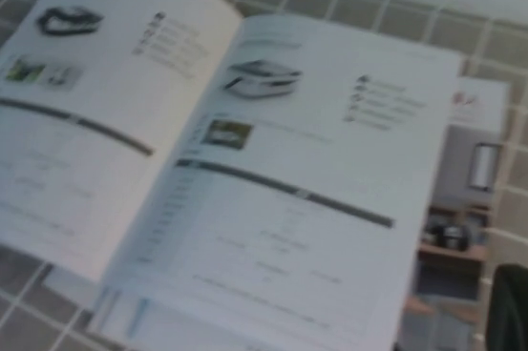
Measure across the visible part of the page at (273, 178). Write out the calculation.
Physical span ≈ 19.2 cm
Opposite edges: (179, 154), (422, 218)
Apparent span = √((422 - 179)² + (218 - 154)²) = 251 px
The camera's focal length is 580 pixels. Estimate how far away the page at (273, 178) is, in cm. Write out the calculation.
Distance from the camera = focal length × physical span / apparent span = 580 × 19.2 / 251 = 44.4 cm
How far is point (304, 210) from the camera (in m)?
0.415
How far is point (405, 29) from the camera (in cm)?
53.3
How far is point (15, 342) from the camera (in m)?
0.408
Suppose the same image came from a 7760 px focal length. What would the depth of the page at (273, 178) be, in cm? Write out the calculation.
Distance from the camera = focal length × physical span / apparent span = 7760 × 19.2 / 251 = 593.6 cm
